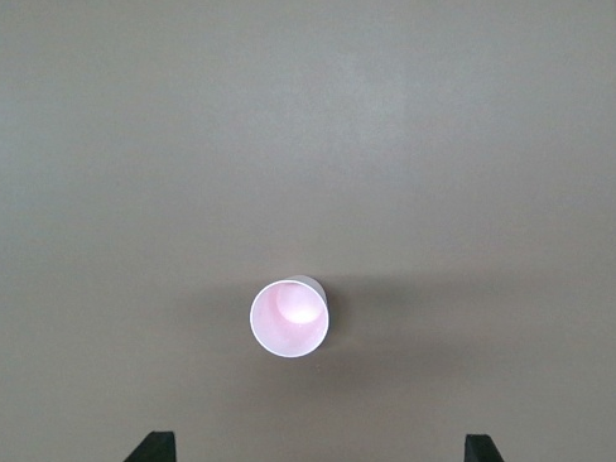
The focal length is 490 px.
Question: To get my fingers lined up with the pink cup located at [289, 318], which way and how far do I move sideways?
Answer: left: 0.06 m

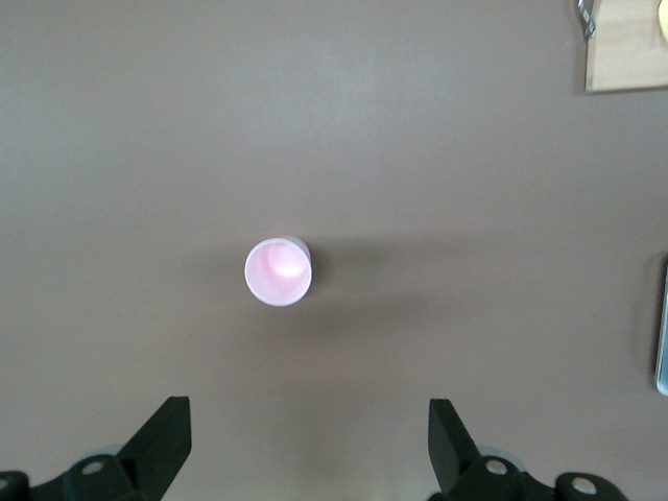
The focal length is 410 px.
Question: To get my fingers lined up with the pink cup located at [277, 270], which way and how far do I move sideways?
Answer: left: 0.07 m

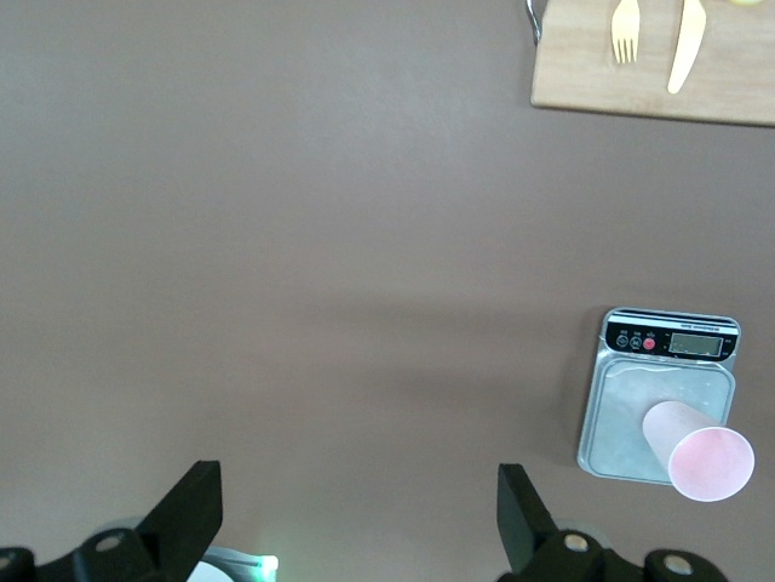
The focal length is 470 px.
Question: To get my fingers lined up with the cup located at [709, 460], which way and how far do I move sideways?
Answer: right: 0.30 m

